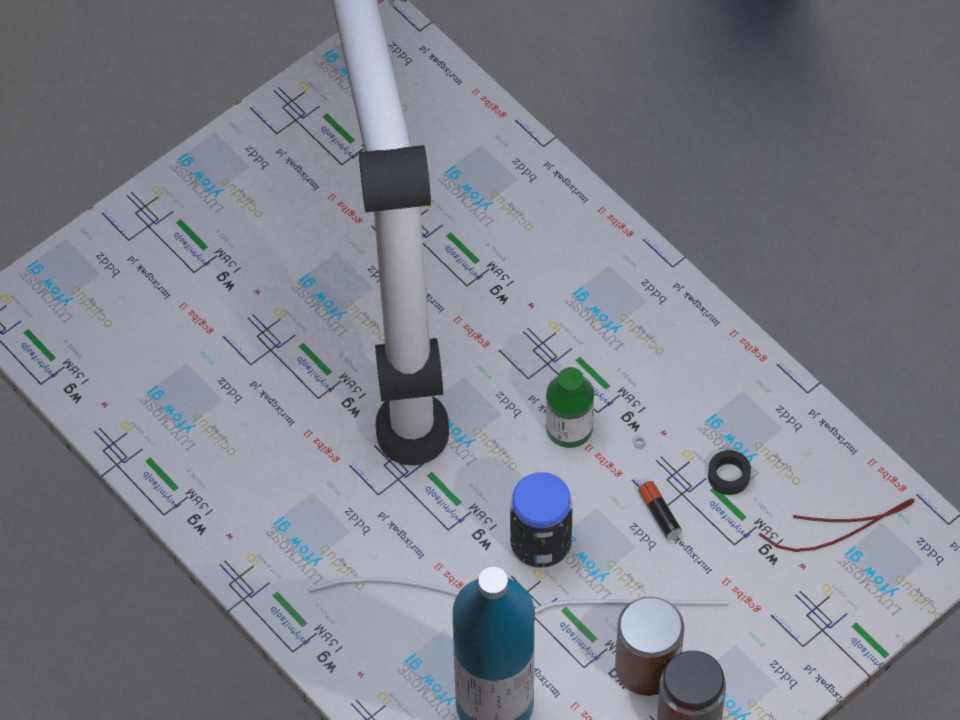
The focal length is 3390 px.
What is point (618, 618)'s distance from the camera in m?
3.741

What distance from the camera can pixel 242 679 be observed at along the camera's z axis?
15.537 feet

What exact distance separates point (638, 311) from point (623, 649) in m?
0.499

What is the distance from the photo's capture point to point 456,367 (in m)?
4.026

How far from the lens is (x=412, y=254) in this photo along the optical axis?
144.76 inches

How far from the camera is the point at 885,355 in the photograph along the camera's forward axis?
4987mm

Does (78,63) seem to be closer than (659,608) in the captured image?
No

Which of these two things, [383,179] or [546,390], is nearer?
[383,179]

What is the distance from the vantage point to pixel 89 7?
5.316m

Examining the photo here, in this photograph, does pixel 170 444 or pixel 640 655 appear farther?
pixel 170 444

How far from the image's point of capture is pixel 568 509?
3810mm

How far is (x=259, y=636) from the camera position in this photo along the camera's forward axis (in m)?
3.852

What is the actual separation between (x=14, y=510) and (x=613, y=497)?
1.248 metres

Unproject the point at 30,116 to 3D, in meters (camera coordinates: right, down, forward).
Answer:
(-0.691, -0.374, 5.213)

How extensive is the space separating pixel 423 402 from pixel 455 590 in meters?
0.218

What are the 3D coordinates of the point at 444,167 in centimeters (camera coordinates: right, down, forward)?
(-4.4, -23.6, 416.8)

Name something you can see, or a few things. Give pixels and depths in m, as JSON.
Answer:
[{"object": "jar", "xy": [692, 688], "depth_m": 3.696}]

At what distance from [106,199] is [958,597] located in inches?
44.92
